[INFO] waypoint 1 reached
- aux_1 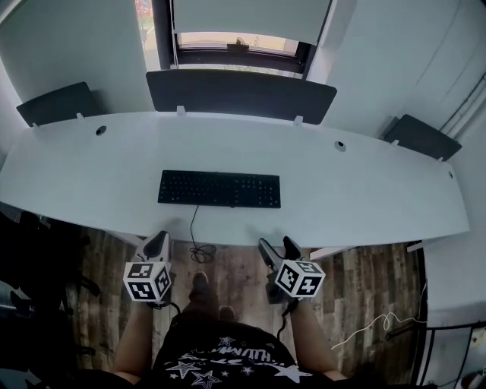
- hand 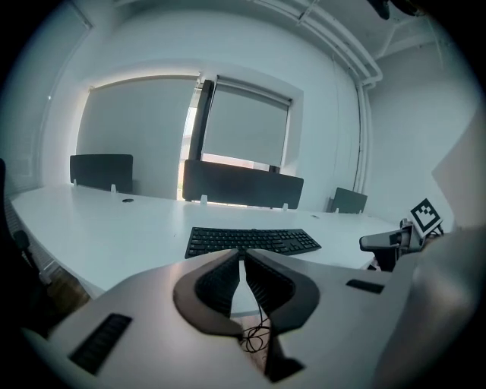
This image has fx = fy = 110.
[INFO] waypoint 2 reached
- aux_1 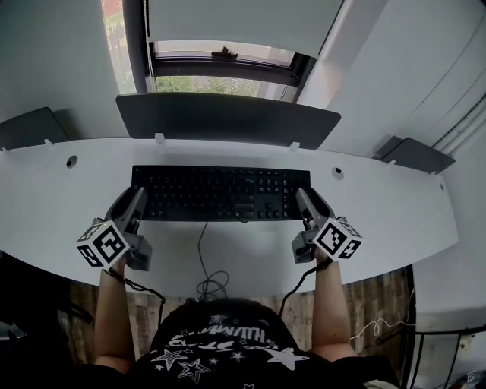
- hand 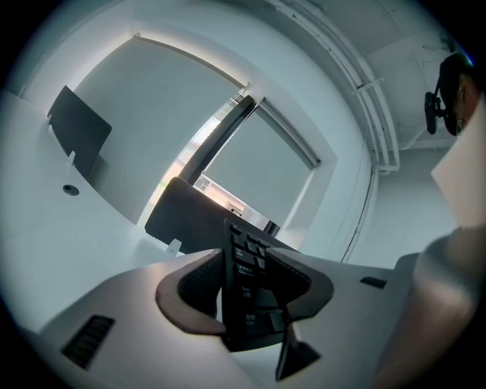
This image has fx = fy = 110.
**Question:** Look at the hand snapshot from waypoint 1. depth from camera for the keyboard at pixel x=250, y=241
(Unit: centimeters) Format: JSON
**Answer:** {"estimate_cm": 33.1}

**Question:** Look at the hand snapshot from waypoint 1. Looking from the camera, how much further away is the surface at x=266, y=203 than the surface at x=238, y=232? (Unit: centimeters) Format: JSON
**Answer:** {"estimate_cm": 36.3}

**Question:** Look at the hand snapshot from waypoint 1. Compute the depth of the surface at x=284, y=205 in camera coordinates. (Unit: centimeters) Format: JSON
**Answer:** {"estimate_cm": 76.4}

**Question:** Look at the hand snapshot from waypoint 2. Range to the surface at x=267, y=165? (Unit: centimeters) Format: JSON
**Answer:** {"estimate_cm": 73.3}

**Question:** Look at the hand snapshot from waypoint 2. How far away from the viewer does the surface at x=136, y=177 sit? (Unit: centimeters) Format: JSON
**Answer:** {"estimate_cm": 43.6}

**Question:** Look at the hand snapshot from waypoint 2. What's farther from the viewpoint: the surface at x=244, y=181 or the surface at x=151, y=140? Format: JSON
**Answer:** {"estimate": "surface at x=244, y=181"}

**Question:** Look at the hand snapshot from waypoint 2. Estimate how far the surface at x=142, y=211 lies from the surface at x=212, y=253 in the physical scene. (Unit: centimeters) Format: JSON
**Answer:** {"estimate_cm": 60.6}

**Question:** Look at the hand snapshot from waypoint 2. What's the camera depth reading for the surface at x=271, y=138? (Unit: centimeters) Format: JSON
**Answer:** {"estimate_cm": 72.7}

